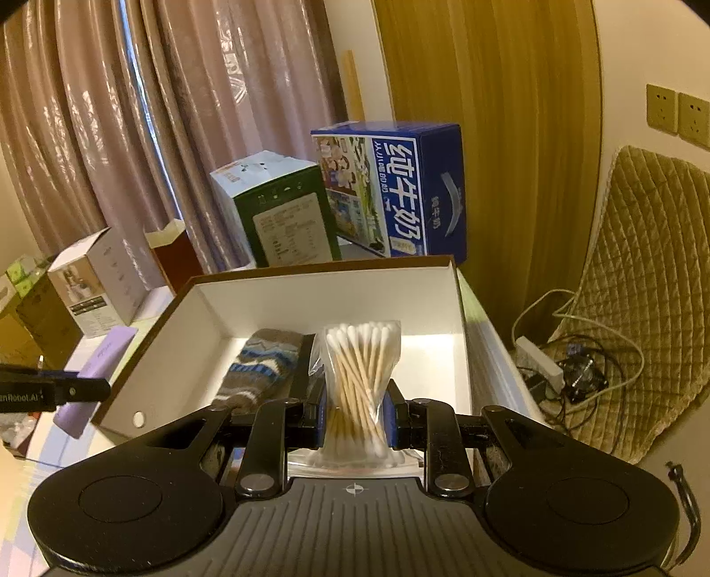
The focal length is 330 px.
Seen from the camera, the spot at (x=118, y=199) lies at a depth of 47.5 in.
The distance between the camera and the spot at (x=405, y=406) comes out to 4.0 in.
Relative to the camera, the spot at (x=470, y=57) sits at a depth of 17.1 in.
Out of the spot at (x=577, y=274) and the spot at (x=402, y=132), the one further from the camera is the spot at (x=577, y=274).
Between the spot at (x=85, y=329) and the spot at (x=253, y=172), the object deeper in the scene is the spot at (x=85, y=329).
